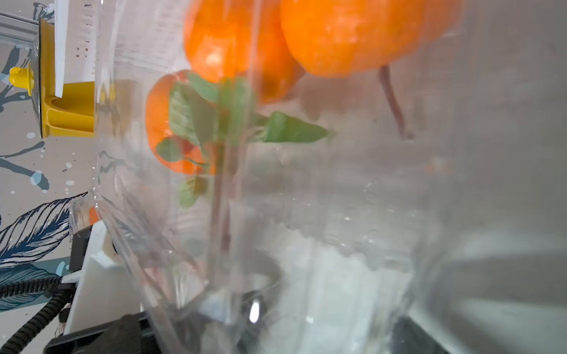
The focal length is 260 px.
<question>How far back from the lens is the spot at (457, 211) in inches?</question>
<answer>3.9 inches</answer>
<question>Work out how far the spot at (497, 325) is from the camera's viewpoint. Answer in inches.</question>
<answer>3.6 inches</answer>
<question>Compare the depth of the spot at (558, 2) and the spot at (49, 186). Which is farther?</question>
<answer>the spot at (49, 186)</answer>
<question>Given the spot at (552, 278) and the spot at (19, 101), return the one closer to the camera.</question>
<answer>the spot at (552, 278)</answer>
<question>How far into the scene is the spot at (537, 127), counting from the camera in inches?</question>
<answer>3.3 inches</answer>
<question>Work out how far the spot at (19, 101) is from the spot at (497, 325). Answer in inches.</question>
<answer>31.7 inches</answer>
